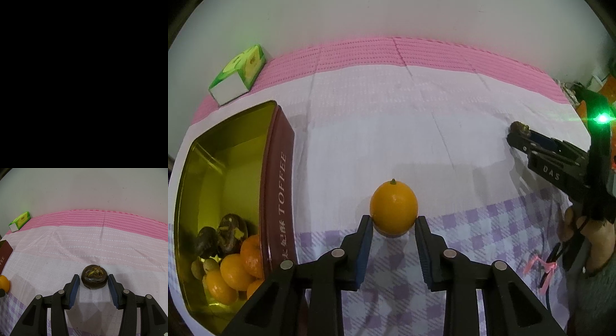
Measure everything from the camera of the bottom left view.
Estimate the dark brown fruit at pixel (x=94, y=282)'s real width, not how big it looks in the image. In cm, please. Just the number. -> 3.8
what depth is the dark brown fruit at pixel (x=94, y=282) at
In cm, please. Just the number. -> 10.2
